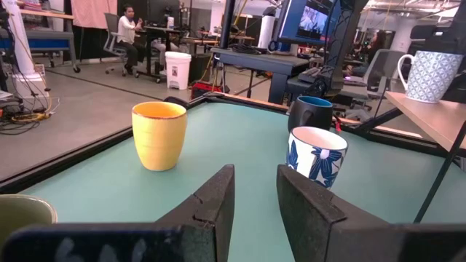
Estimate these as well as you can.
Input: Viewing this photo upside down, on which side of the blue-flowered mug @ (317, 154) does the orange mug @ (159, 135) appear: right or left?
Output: Right
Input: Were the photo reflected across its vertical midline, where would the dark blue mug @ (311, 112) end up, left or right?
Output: Left
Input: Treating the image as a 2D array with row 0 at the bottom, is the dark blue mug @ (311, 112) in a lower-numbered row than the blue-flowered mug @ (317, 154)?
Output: No
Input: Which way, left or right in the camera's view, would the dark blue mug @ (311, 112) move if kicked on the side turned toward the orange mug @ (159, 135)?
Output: Right
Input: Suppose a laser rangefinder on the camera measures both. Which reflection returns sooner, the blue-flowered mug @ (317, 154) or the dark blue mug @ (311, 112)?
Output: The blue-flowered mug
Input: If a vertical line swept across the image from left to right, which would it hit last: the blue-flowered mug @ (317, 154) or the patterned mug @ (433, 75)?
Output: The patterned mug
